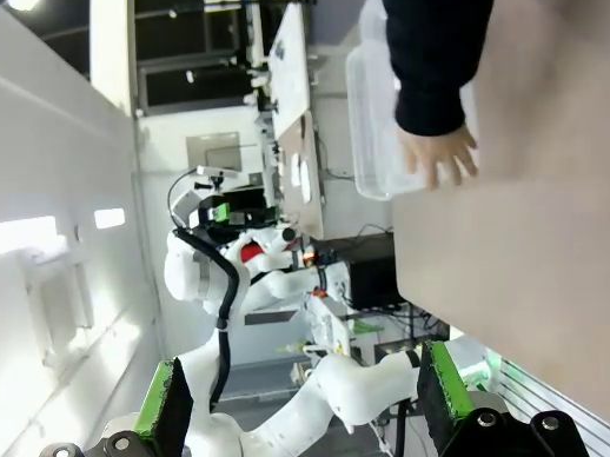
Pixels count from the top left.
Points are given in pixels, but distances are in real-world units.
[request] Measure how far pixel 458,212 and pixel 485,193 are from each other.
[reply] 100 mm
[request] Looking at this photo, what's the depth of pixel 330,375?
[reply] 903 mm
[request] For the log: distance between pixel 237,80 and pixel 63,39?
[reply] 2061 mm
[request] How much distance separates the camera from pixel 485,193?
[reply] 670 mm
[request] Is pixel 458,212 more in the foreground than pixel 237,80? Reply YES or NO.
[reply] YES
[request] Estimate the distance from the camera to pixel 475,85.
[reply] 661 mm
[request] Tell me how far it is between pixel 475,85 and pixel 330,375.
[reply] 660 mm
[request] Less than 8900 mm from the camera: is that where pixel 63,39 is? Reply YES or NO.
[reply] YES
